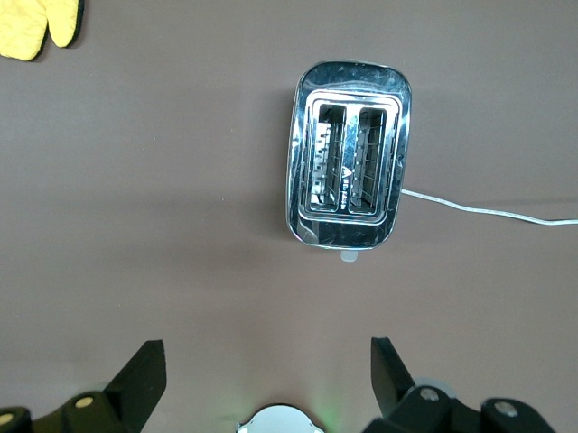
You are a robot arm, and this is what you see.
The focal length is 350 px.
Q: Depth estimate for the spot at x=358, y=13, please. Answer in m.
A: 0.592m
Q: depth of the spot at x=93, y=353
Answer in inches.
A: 28.3in
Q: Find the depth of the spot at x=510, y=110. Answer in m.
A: 0.618m
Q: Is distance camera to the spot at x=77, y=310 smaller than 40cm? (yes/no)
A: no
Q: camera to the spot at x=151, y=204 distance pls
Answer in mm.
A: 657mm
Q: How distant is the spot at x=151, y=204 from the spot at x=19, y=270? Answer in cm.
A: 30.4cm
